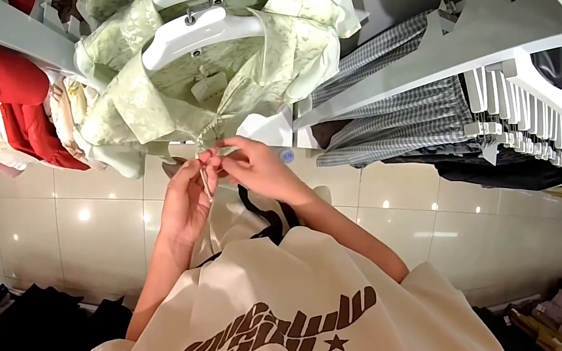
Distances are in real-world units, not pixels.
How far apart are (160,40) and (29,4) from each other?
0.713ft

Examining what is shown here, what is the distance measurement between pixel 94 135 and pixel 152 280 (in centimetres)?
24.7

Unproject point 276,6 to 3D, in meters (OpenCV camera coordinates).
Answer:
(0.004, -0.224, 0.340)

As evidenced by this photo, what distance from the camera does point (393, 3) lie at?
729 mm

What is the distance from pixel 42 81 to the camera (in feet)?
0.873

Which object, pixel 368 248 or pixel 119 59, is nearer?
pixel 119 59

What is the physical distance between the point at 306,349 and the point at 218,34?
33.2 centimetres

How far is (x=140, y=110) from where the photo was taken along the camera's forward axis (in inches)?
12.50

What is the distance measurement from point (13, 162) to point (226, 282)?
80.4 centimetres

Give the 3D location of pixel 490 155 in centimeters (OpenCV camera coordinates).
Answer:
(51.7, -6.8, 58.0)

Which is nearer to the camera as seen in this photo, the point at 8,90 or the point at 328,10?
the point at 8,90

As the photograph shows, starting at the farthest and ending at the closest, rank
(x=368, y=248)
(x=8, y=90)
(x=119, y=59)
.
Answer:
(x=368, y=248) → (x=119, y=59) → (x=8, y=90)

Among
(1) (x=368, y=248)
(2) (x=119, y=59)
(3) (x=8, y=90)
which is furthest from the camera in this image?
(1) (x=368, y=248)

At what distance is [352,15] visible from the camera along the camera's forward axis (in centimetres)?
47.5

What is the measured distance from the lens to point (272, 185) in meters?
0.446

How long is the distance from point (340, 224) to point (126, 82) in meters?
0.355

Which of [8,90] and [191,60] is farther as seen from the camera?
[191,60]

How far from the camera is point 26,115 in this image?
17.79 inches

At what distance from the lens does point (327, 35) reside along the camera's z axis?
0.382 meters

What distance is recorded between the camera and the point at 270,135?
54.92 inches

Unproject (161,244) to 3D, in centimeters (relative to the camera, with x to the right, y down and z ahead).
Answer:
(-18.4, 10.6, 42.0)

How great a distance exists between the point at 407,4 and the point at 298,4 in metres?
0.592

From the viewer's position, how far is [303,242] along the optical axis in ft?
1.257
